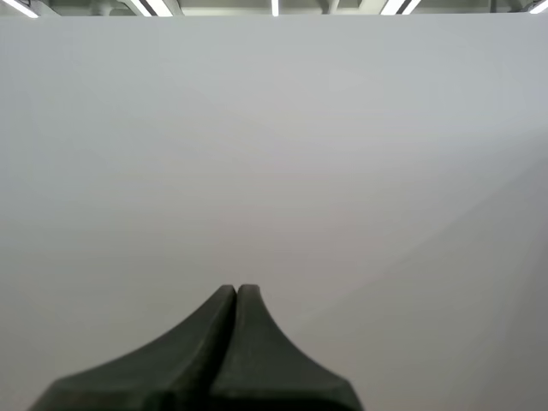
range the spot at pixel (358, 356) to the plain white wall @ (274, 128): 36.4cm.
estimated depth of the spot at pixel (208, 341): 7.3cm.
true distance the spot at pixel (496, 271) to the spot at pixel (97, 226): 57.5cm.
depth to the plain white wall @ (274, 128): 46.7cm.
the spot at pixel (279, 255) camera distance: 48.4cm.
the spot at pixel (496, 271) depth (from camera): 45.8cm.
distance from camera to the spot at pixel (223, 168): 47.4cm.
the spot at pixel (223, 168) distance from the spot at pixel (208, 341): 41.5cm.
